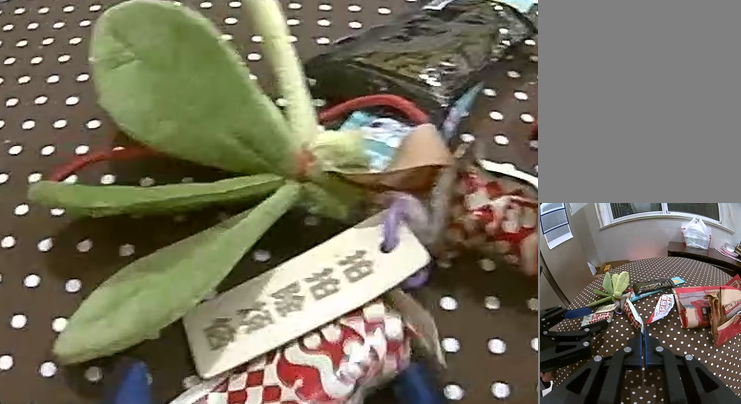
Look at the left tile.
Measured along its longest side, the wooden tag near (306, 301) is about 2.3 inches.
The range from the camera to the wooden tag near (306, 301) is 5.1 inches.
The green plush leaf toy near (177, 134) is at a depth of 5.6 inches.
